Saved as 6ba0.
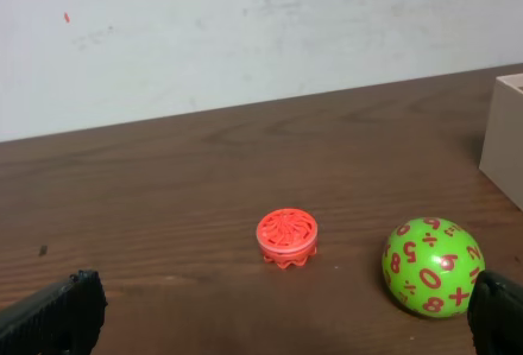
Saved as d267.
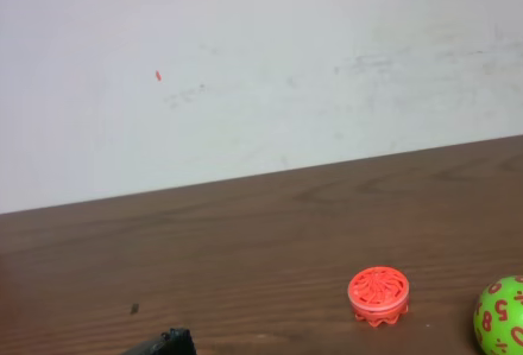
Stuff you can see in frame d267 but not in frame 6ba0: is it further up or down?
Up.
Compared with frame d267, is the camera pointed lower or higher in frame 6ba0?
Lower.
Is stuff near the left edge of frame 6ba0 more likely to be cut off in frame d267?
No.
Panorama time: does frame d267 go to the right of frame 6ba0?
No.
